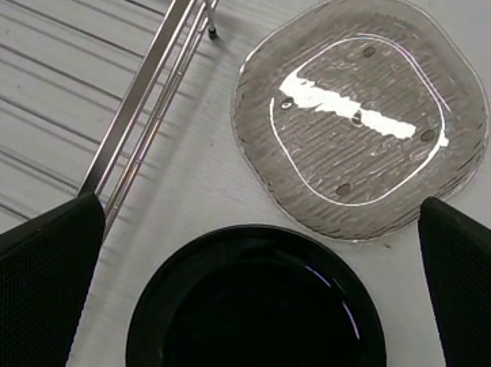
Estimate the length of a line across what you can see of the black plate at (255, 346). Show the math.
True size ≈ 14.9 cm
Opposite edges: (126, 346), (384, 346)
Apparent size = 384 - 126 = 258 px
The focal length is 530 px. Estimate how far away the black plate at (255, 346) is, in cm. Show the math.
Distance = focal length * true size / apparent size = 530 * 14.9 / 258 = 30.6 cm
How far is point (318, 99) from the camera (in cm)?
34.1
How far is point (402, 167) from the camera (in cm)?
33.0
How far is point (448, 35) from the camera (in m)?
0.331
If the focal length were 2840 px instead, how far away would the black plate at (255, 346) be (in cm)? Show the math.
Distance = focal length * true size / apparent size = 2840 * 14.9 / 258 = 164.0 cm
